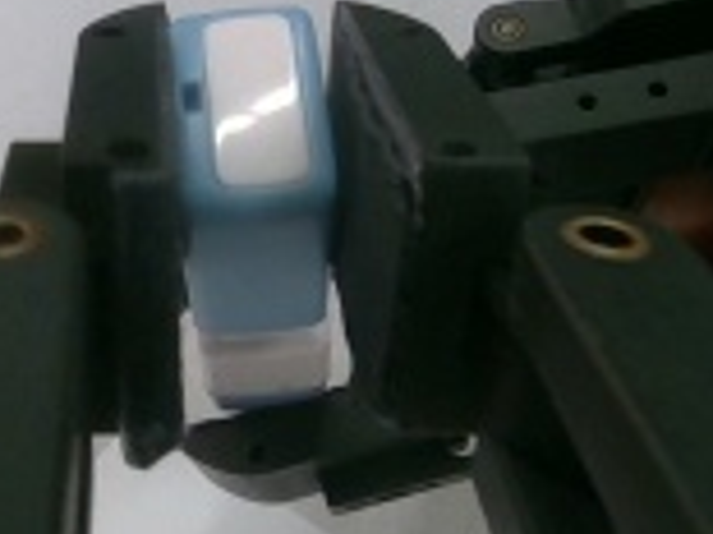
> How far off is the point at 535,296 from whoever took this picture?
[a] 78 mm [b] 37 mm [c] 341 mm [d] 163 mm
[a] 78 mm
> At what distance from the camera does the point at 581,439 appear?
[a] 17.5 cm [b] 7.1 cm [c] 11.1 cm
[b] 7.1 cm
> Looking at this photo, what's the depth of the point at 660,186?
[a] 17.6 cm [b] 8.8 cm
[a] 17.6 cm
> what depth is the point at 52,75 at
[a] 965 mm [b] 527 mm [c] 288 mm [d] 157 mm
[c] 288 mm
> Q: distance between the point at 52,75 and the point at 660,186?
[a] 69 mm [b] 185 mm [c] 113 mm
[b] 185 mm
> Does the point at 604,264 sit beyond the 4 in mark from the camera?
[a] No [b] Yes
[a] No
